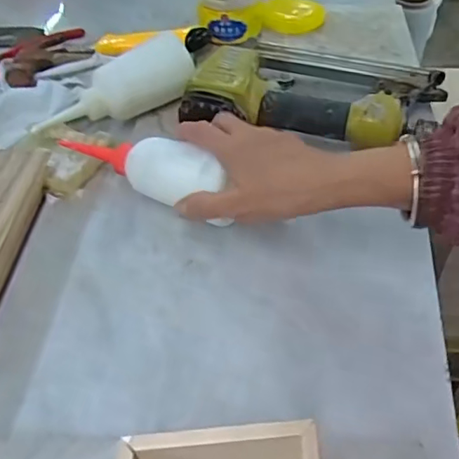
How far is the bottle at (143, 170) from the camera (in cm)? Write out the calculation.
Endpoints: (59, 141), (224, 182)
True size ~ 14.3 cm
Size in pixels = sqrt((224 - 59)**2 + (182 - 141)**2) = 170 px
Focal length ~ 540 px
Depth = focal length * true size / size in pixels = 540 * 14.3 / 170 = 45.4 cm
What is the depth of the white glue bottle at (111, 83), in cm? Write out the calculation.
Endpoints: (32, 133), (188, 50)
True size ~ 17.2 cm
Size in pixels = sqrt((188 - 32)**2 + (133 - 50)**2) = 177 px
Depth = focal length * true size / size in pixels = 540 * 17.2 / 177 = 52.5 cm
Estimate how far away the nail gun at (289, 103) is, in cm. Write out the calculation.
Endpoints: (201, 61), (446, 98)
True size ~ 23.9 cm
Size in pixels = sqrt((446 - 201)**2 + (98 - 61)**2) = 248 px
Depth = focal length * true size / size in pixels = 540 * 23.9 / 248 = 52.0 cm
